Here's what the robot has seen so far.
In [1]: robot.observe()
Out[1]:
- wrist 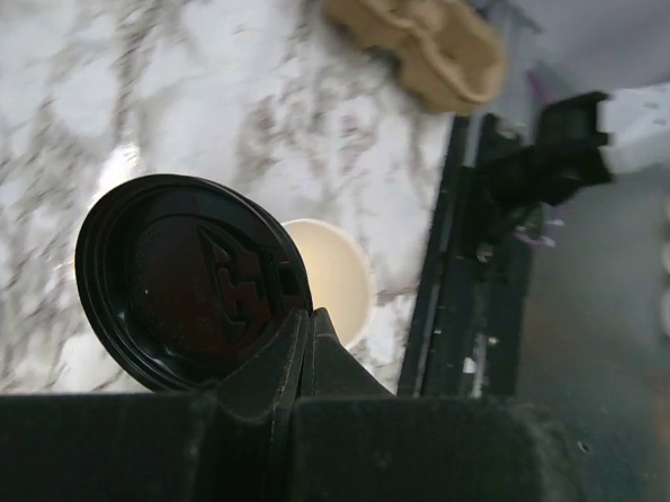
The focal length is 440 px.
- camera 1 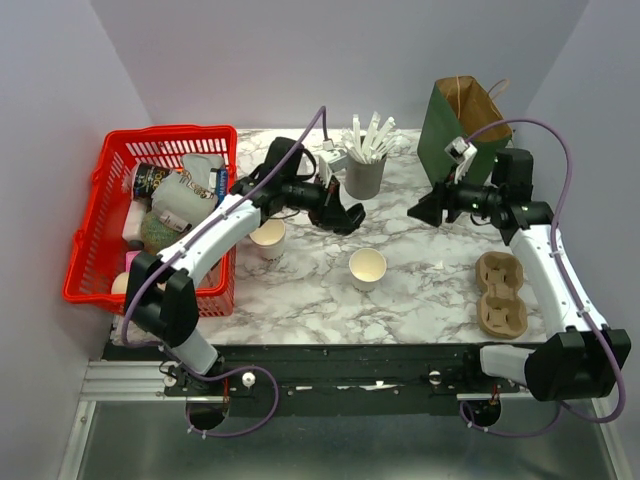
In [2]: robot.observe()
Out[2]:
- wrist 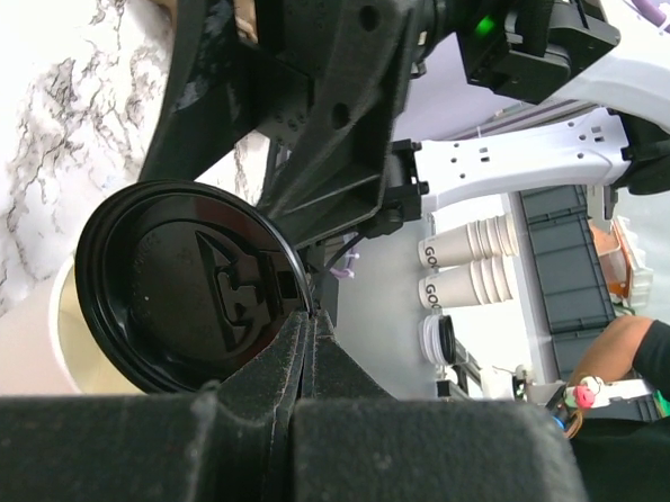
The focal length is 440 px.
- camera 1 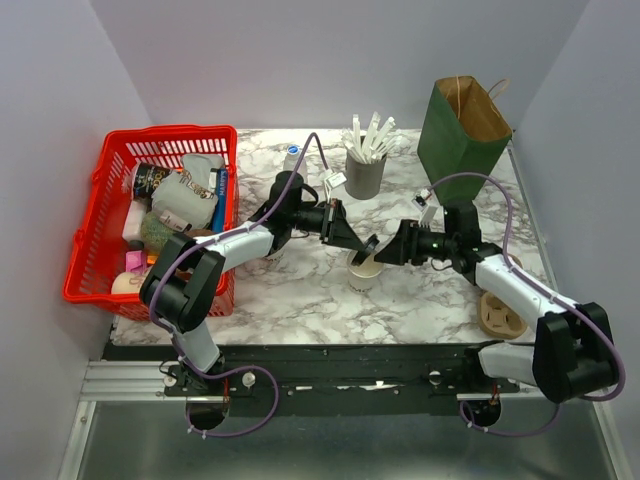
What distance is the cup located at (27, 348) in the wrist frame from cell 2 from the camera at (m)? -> 0.178
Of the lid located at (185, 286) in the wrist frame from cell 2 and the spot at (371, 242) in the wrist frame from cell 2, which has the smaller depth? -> lid located at (185, 286) in the wrist frame from cell 2
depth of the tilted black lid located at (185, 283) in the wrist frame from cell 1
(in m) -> 0.168
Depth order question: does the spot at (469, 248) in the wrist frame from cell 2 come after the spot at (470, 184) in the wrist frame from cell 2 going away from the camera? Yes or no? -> yes
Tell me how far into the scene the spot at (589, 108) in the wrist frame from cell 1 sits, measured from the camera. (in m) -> 0.418
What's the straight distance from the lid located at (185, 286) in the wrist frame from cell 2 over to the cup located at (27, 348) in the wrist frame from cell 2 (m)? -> 0.075
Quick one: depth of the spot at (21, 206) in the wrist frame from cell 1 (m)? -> 0.295
